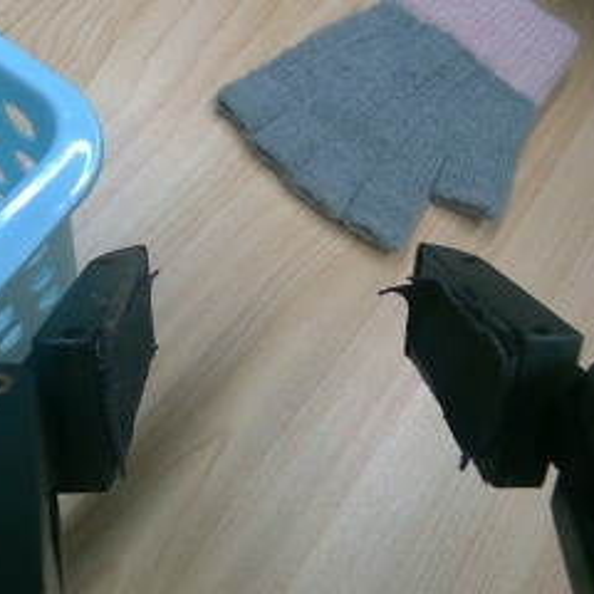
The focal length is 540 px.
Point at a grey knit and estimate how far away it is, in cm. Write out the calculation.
Location: (379, 117)
Opposite edges: (293, 50), (497, 215)
Size in the image = sqrt((497 - 293)**2 + (215 - 50)**2) = 262 px
True size ~ 11.0 cm
Distance = focal length * true size / size in the image = 540 * 11.0 / 262 = 22.7 cm
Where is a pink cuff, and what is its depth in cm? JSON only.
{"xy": [516, 38], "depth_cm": 25.4}
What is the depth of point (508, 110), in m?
0.237
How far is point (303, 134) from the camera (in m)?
0.215
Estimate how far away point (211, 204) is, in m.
0.197
